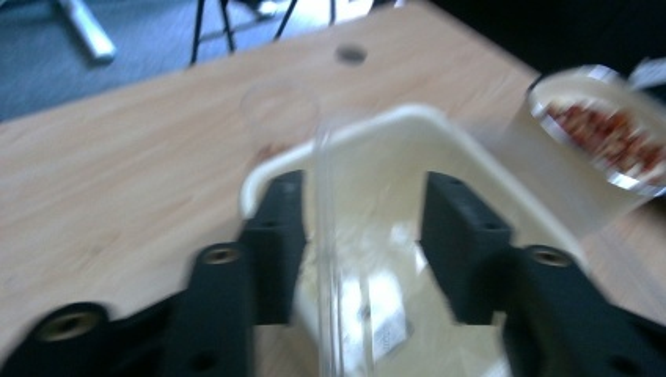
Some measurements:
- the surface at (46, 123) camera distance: 0.378m
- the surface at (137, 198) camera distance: 0.339m
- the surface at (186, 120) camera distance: 0.407m
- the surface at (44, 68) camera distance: 1.262m
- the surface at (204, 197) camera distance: 0.350m
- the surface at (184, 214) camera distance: 0.335m
